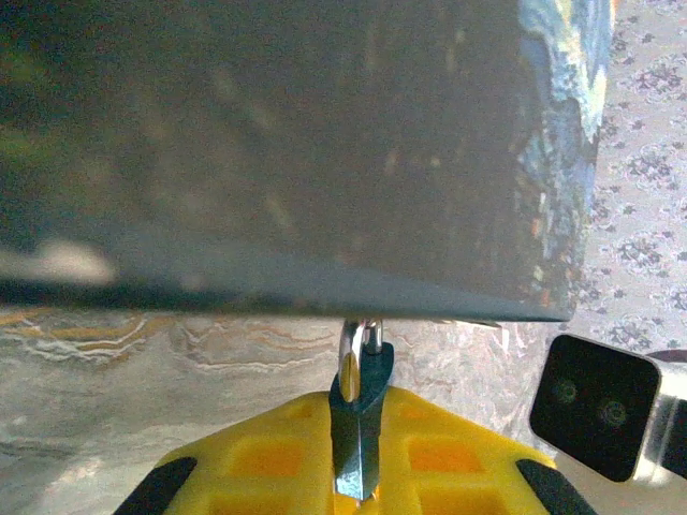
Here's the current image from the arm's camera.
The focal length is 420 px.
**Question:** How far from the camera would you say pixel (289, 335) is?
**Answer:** The camera is 13.4 centimetres from pixel (289, 335).

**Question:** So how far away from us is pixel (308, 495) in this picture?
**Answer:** Around 5.4 centimetres.

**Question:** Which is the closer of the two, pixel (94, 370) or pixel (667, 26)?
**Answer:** Pixel (94, 370) is closer to the camera.

